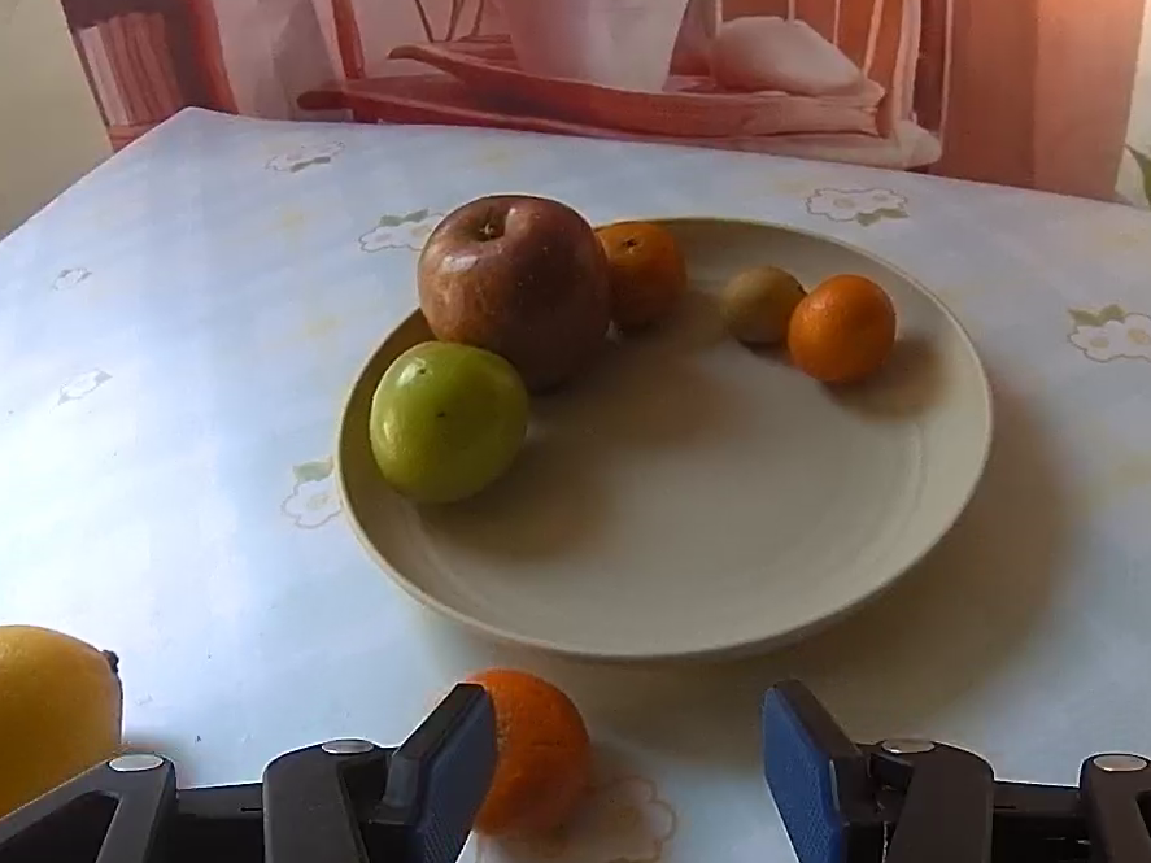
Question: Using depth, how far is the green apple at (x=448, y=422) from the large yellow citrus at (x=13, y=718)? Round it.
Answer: My estimate is 14 cm.

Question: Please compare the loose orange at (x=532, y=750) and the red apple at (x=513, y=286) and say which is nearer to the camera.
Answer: That's the loose orange.

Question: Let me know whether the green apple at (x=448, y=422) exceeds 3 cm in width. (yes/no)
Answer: Yes

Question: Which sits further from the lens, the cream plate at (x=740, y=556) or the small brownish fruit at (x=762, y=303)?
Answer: The more distant is the small brownish fruit.

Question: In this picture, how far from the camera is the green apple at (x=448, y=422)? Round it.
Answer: That's 27 cm.

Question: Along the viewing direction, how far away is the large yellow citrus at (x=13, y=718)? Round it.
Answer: I'd estimate 20 cm.

